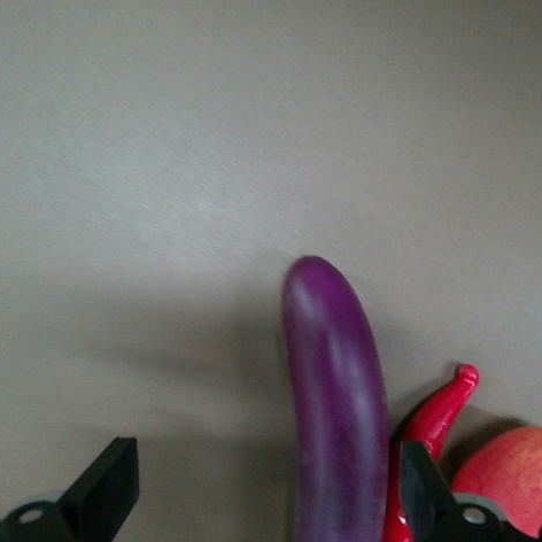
If the camera photo were rotated 360 degrees, which side of the red chili pepper near [431, 424] would the purple eggplant appear on: left or right? Left.
Would it be wrong to deny that the purple eggplant is to the right of the red chili pepper near [431, 424], from the camera's perspective? No.
